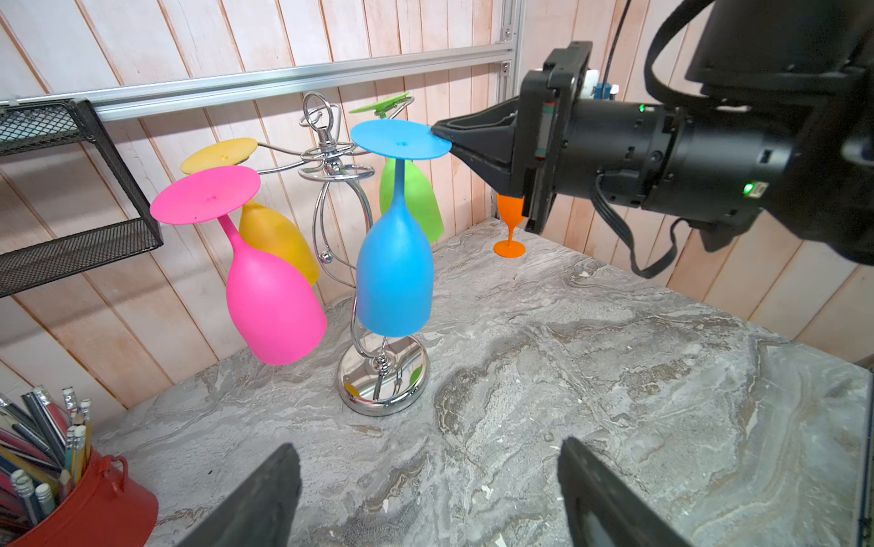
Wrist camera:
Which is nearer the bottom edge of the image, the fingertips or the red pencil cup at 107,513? The red pencil cup at 107,513
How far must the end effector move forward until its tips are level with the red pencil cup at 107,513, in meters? ~0.119m
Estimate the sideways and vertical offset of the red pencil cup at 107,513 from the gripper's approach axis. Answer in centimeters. Left by 31.9cm / down by 24.2cm
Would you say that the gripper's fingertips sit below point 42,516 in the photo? No
